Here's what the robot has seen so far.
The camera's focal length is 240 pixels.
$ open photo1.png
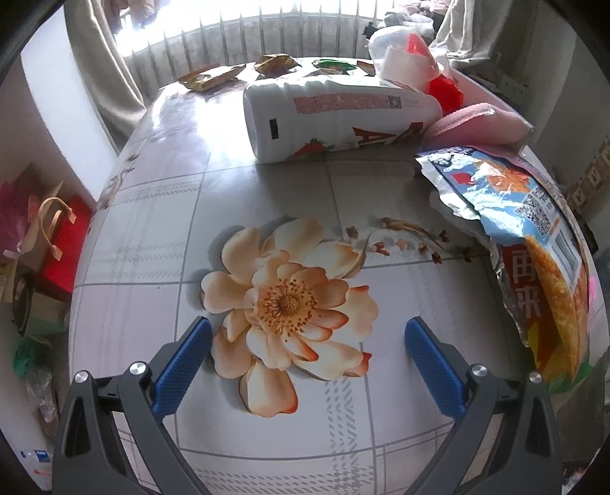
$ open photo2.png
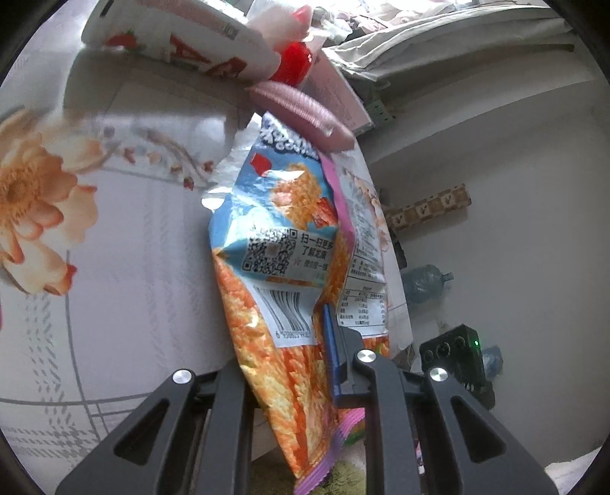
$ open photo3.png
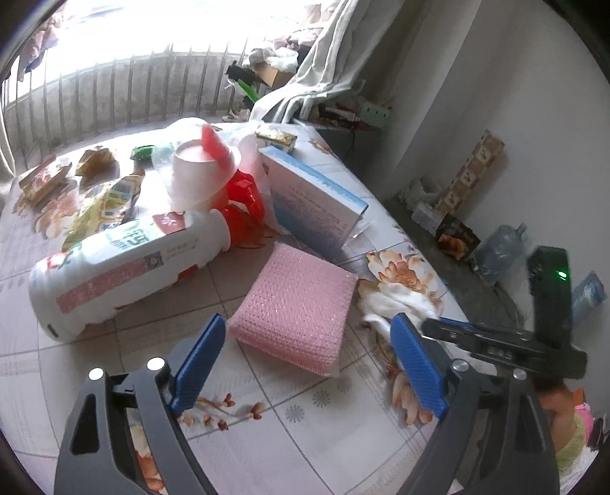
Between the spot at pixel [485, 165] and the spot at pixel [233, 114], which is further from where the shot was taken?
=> The spot at pixel [233, 114]
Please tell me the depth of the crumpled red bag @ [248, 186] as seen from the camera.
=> 19 cm
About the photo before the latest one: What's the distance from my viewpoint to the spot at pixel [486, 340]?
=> 141 cm
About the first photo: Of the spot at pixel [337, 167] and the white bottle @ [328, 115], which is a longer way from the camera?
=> The spot at pixel [337, 167]
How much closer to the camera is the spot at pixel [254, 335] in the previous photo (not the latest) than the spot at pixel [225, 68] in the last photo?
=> 125 cm
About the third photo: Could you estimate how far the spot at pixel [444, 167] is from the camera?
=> 140 cm
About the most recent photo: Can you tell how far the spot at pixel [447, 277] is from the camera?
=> 112 cm
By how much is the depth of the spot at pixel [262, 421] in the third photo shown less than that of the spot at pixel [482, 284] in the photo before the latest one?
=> 128 cm
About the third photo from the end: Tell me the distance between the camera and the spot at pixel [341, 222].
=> 16 cm
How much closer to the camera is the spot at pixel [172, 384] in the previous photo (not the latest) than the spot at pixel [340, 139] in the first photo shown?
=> 10 cm
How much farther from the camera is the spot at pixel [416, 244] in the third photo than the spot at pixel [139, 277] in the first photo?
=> 107 cm
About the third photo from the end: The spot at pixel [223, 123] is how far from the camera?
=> 22 cm
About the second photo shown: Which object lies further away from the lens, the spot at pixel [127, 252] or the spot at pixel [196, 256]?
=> The spot at pixel [196, 256]
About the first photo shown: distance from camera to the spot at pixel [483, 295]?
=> 13 cm
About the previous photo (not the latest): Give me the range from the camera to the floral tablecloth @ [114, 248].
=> 9 cm
